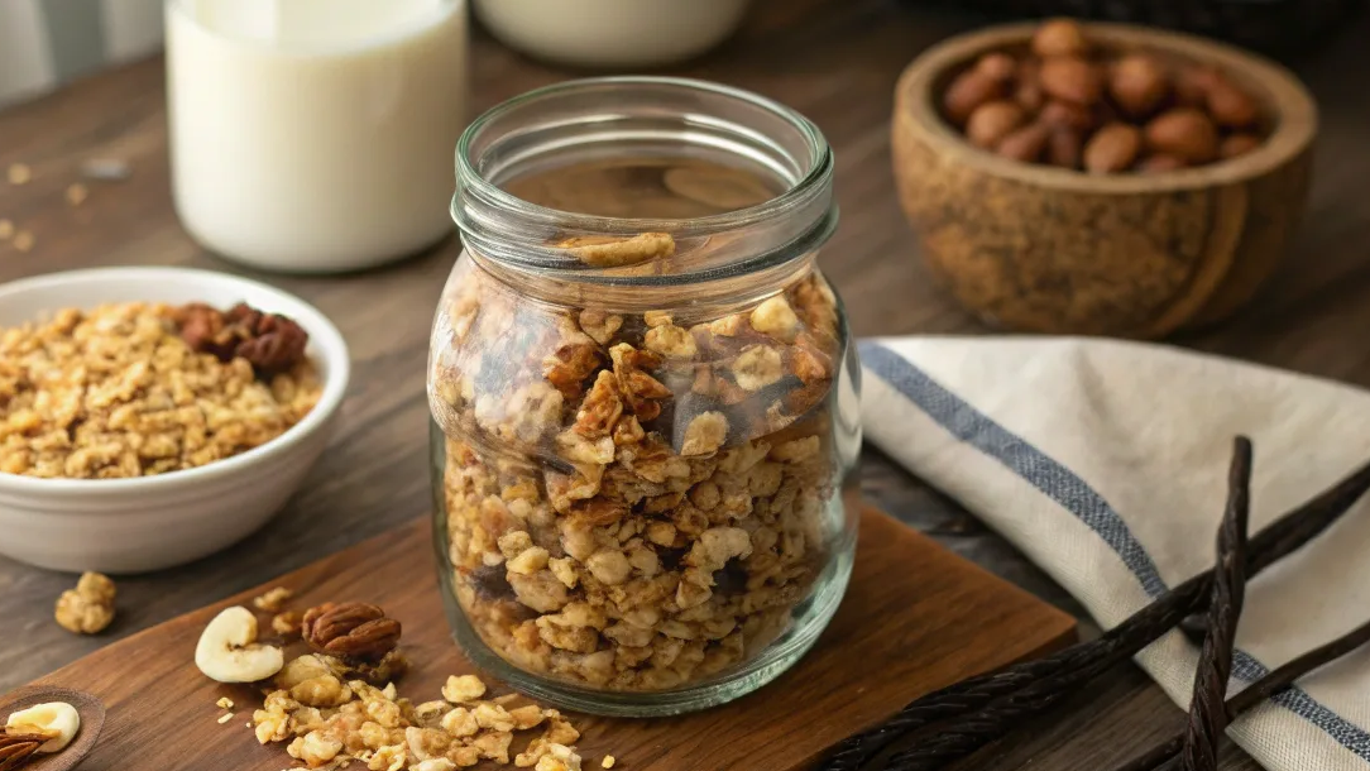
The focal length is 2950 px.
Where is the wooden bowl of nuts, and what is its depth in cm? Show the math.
Location: (1100, 172)
Edge pixels: (896, 163), (1307, 186)
Size in pixels = √((1307 − 896)² + (186 − 163)²) = 412 px
Real size ≈ 11.1 cm
Depth = focal length × real size / size in pixels = 2950 × 11.1 / 412 = 79.5 cm
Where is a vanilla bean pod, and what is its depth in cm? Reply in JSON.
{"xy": [1073, 655], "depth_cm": 65.0}
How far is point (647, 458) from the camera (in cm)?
60.7
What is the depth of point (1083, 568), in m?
0.686
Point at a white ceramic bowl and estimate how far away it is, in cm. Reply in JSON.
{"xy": [109, 501], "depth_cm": 66.4}
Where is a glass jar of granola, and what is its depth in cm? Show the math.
Location: (642, 394)
Edge pixels: (642, 78), (642, 709)
Size in pixels = 709 − 78 = 631 px
Real size ≈ 13.4 cm
Depth = focal length × real size / size in pixels = 2950 × 13.4 / 631 = 62.6 cm
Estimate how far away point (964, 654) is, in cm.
66.3
